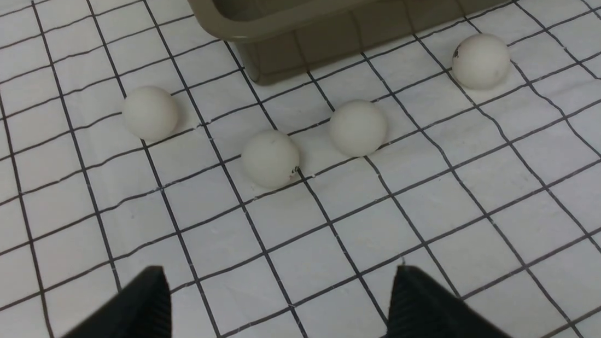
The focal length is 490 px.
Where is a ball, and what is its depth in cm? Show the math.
Pixel: (482, 54)
Edge pixels: (481, 34), (481, 89)
Size in the image = 89 - 34 = 55 px
Physical size ~ 4.0 cm
Depth = focal length * physical size / size in the image = 490 * 4.0 / 55 = 35.6 cm
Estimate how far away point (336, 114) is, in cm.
35.0
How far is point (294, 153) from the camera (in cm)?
33.6
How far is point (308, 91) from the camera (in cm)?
39.5
